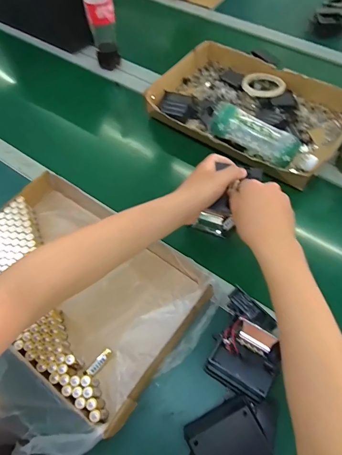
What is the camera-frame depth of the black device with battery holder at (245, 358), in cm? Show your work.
Edges: (218, 339), (277, 372)
Actual size across the view ≈ 9.6 cm
Apparent size = √((277 - 218)² + (372 - 339)²) = 68 px
Focal length ≈ 330 px
Distance from the camera = focal length · actual size / apparent size = 330 · 9.6 / 68 = 46.6 cm
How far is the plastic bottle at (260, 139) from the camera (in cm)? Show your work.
Edges: (212, 115), (296, 157)
Actual size across the view ≈ 18.7 cm
Apparent size = √((296 - 212)² + (157 - 115)²) = 94 px
Distance from the camera = focal length · actual size / apparent size = 330 · 18.7 / 94 = 65.6 cm
